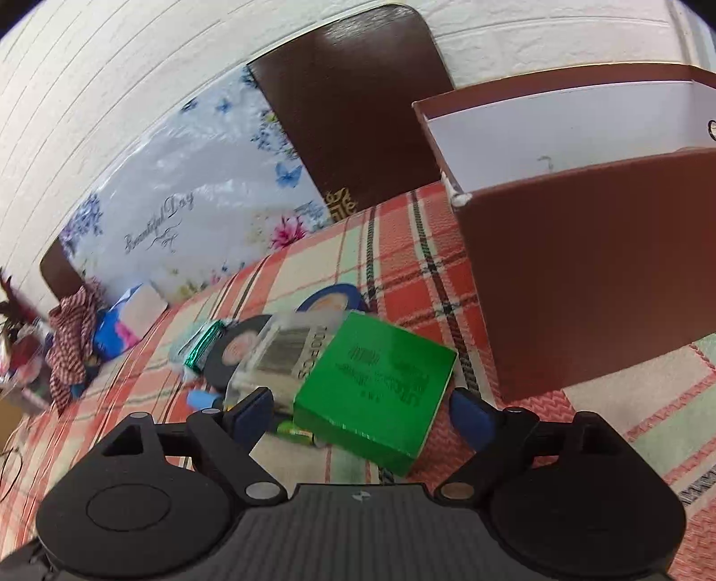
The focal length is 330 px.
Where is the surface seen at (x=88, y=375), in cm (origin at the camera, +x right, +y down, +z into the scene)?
(-47.9, 10.4, 42.7)

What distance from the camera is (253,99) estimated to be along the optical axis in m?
0.325

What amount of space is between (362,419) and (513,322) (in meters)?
0.075

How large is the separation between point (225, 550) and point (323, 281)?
275 millimetres

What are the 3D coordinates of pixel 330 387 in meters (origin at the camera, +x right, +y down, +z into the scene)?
(-0.015, 0.033, 0.149)

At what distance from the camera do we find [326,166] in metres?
0.379

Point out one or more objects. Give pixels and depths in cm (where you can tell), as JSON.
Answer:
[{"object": "brown box", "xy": [595, 268], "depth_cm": 8.4}, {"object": "green box", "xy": [376, 393], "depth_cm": 14.7}, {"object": "blue tape roll", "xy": [334, 302]}]

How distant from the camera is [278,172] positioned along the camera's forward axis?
15.01 inches

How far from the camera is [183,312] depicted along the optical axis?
42.4 cm

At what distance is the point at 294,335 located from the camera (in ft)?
0.660

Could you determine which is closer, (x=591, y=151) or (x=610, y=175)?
(x=610, y=175)

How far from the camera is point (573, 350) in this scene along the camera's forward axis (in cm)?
11.3

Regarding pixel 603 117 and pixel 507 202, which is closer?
pixel 507 202

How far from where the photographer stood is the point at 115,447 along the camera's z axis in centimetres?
6.5

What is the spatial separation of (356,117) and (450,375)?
0.319m

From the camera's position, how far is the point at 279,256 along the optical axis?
39.6 centimetres

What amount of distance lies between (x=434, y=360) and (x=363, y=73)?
1.104ft

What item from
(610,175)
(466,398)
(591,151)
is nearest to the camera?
(610,175)
